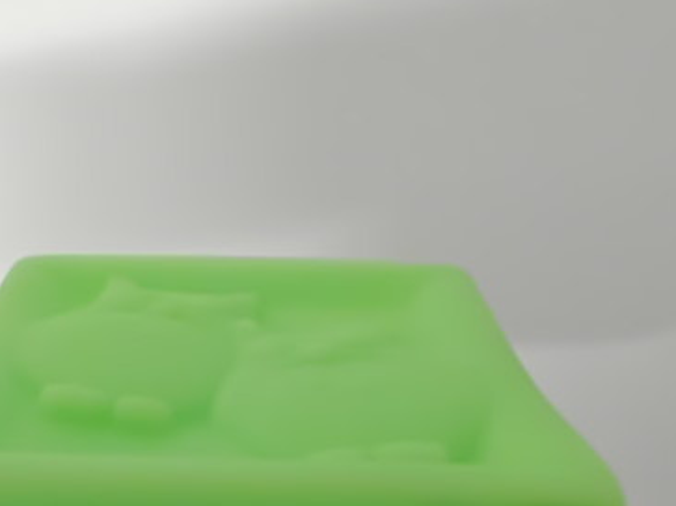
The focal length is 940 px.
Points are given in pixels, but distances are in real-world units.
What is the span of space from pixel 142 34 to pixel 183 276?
89 millimetres

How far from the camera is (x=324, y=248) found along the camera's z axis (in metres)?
0.191

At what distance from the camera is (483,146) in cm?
18.8

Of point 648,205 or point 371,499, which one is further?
point 648,205

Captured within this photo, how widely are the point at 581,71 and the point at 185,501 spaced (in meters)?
0.139

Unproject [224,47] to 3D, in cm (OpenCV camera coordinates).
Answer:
(-2.2, -3.9, 17.9)

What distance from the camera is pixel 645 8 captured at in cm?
18.4

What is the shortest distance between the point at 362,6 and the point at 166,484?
0.127 metres

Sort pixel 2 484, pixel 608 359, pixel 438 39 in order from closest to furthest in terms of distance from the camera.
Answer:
pixel 2 484 < pixel 438 39 < pixel 608 359

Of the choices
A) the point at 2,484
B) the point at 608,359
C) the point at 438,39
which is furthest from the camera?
the point at 608,359

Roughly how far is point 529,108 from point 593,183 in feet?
0.065

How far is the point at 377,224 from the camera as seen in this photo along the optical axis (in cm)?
19.1

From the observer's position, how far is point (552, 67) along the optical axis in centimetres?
18.5

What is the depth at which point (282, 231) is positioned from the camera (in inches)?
7.48

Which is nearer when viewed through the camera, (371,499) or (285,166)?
(371,499)

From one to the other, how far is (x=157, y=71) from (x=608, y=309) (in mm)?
103

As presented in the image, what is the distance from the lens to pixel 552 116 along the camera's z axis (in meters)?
0.188

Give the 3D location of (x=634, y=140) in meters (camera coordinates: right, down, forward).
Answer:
(0.057, -0.022, 0.190)

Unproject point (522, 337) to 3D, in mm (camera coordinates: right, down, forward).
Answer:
(38, 18, 200)

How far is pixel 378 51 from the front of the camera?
0.182 metres

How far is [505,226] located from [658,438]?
5.9cm

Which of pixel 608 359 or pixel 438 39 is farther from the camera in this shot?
pixel 608 359

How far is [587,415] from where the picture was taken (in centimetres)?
20.6
